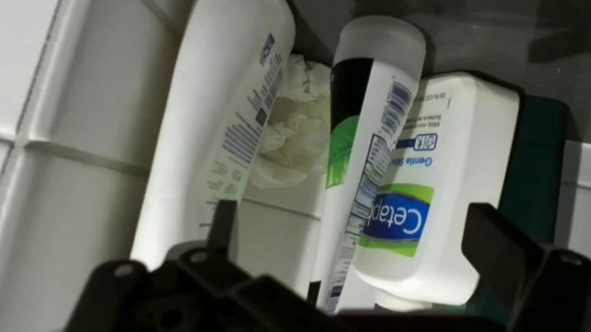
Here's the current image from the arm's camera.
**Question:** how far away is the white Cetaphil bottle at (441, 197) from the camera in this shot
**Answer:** The depth is 24.1 cm.

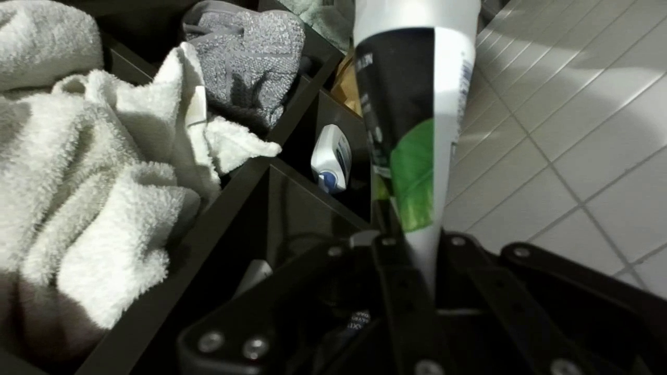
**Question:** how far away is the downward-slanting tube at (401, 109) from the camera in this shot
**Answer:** The depth is 13.5 cm.

